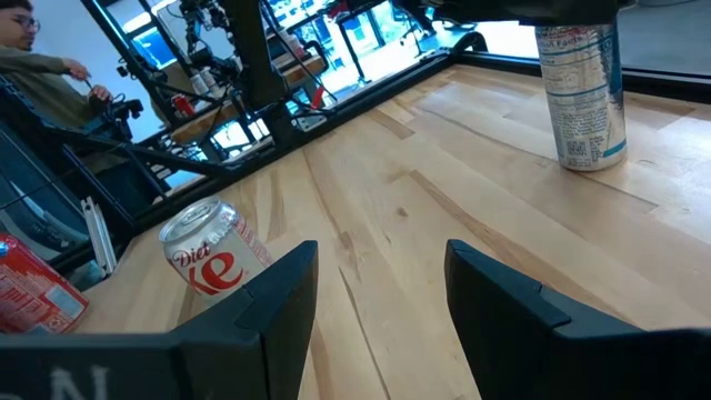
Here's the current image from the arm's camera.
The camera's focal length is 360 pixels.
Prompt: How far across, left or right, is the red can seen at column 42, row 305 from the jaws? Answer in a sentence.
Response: Relative to the jaws, the side-to-side position of the red can seen at column 42, row 305 is 32.9cm left.

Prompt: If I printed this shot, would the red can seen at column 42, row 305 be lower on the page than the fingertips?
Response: Yes.

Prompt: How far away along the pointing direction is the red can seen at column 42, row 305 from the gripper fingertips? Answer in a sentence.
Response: Along where the gripper points, the separation between its tips and the red can seen at column 42, row 305 is 20.6cm.

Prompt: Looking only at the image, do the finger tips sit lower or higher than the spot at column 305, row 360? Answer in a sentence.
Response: The finger tips are higher in the image.

